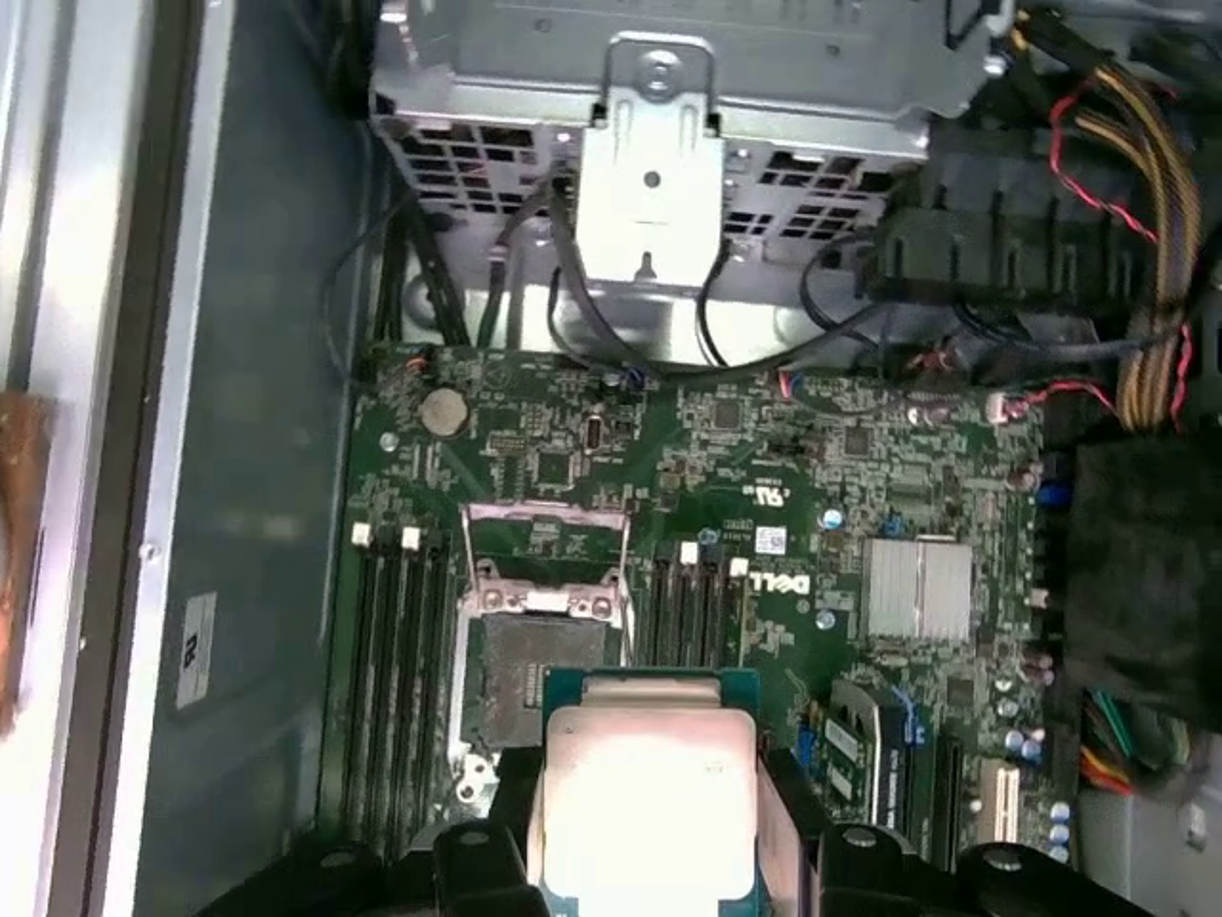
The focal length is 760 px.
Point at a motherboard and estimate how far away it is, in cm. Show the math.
Location: (816, 533)
Opposite edges: (336, 596), (1032, 632)
Size in pixels = sqrt((1032 - 336)^2 + (632 - 596)^2) = 697 px
True size: about 30.2 cm
Depth = focal length * true size / size in pixels = 760 * 30.2 / 697 = 32.9 cm
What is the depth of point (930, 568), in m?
0.321
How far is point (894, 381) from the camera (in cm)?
33.1
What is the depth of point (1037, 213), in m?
0.264
